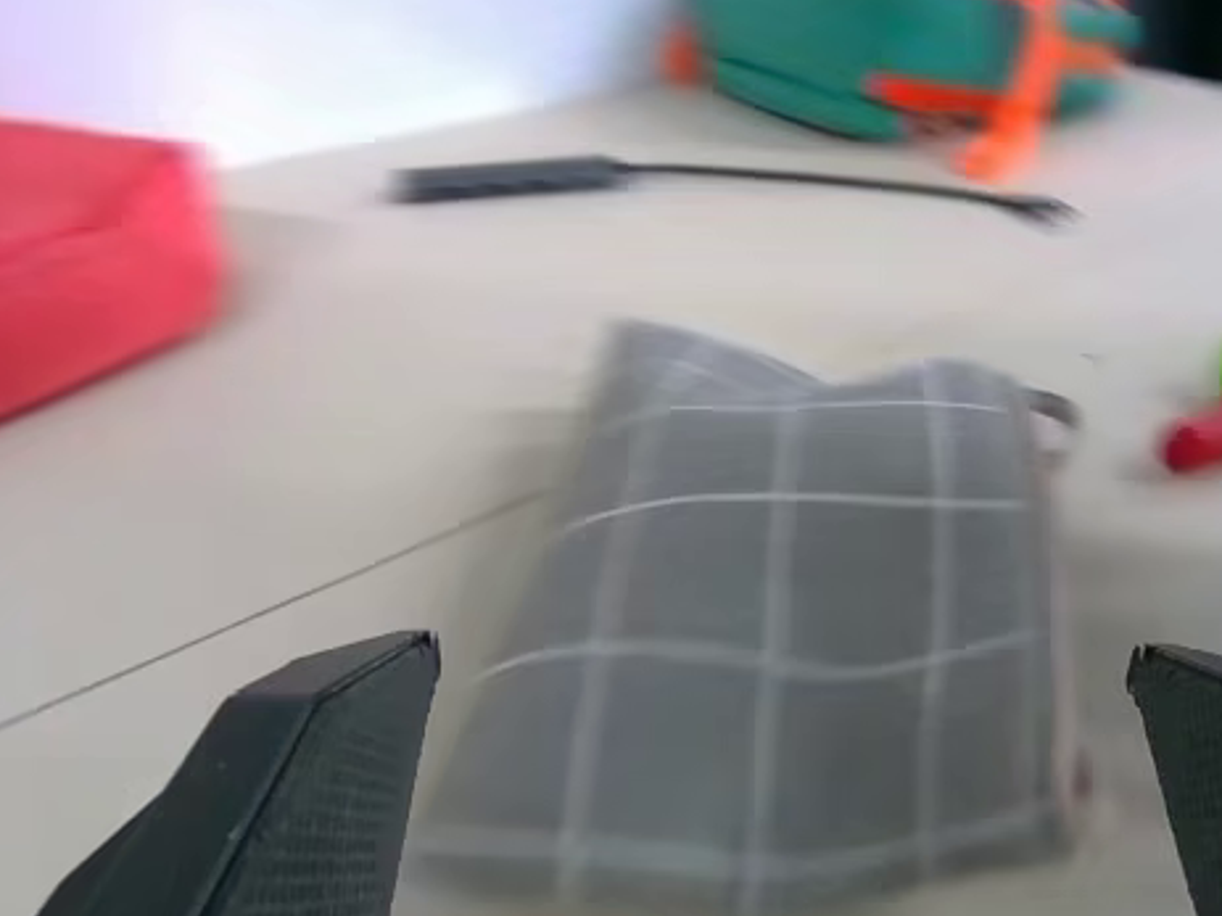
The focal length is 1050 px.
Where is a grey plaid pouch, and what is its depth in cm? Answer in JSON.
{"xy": [769, 692], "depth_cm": 19.3}
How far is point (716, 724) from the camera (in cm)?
18.9
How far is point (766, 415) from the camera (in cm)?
26.0
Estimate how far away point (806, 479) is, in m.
0.24
